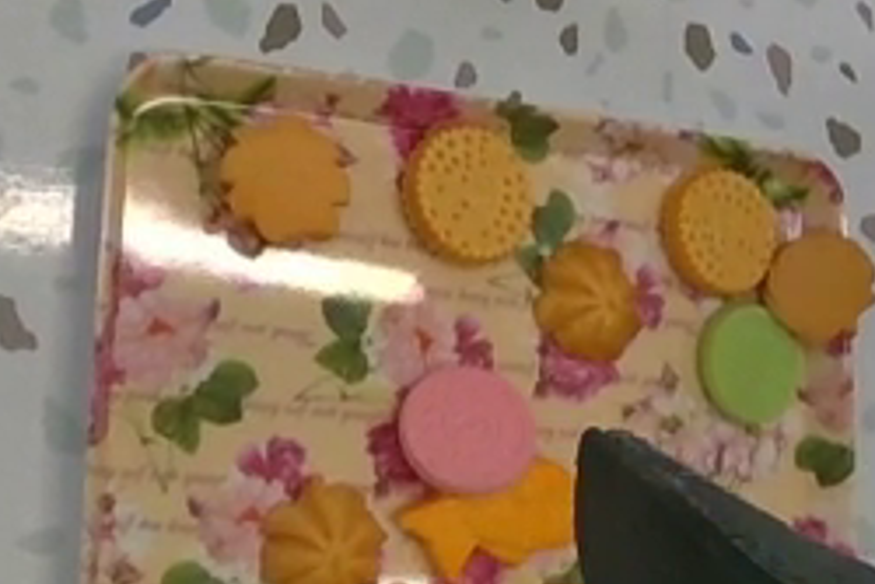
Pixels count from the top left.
I want to know how far the tray at [253, 372] is from the camera. Measure in metres.
Answer:
Roughly 0.435 meters.
Before I do anything, I need to know how wide the pink cookie at [463, 421] is. Measure in metres.
Answer:
0.043 meters
Range to the orange cookie at [722, 232], in metres?
Answer:
That's 0.501 meters.
